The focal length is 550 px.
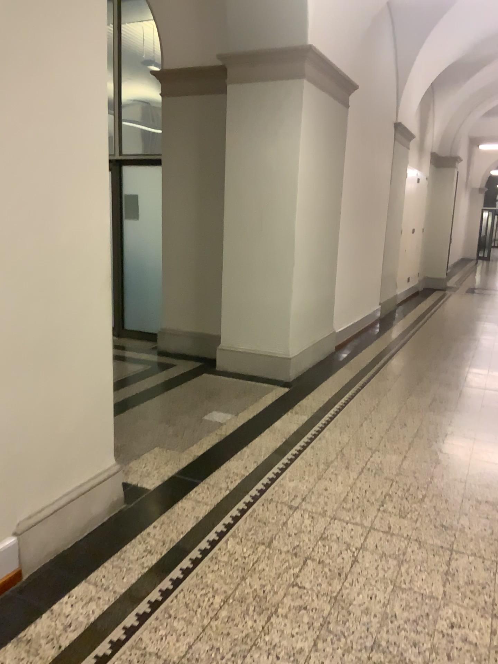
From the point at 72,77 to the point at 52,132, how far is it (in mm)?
275

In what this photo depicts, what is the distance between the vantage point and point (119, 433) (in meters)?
3.91

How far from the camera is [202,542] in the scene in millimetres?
2670

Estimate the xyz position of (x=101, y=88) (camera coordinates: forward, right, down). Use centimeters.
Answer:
(256, -68, -109)

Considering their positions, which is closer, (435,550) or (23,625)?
(23,625)

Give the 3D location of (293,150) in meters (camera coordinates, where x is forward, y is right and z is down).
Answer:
(4.96, 0.40, -1.56)

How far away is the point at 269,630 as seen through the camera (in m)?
2.11

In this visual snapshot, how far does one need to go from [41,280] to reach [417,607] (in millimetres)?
2076

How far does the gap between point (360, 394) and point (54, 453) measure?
9.69ft

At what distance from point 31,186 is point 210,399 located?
8.97 feet

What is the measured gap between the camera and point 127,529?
2.75m

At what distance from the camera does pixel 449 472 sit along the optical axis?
3.51 meters

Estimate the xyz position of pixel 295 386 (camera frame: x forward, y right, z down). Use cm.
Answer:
(493, 42, 55)

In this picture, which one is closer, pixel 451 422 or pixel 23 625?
pixel 23 625

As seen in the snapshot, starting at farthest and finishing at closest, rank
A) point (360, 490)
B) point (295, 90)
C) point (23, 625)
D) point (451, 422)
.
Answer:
point (295, 90) > point (451, 422) > point (360, 490) > point (23, 625)

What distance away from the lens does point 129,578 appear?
240 centimetres

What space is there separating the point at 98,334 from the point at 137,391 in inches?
83.7

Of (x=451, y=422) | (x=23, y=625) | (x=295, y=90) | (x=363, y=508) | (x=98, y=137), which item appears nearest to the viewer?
(x=23, y=625)

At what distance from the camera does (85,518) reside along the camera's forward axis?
2742 mm

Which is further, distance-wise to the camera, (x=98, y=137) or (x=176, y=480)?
(x=176, y=480)

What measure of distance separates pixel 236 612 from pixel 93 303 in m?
1.52

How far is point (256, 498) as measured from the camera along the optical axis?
3094mm

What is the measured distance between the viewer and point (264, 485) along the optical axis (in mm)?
3244
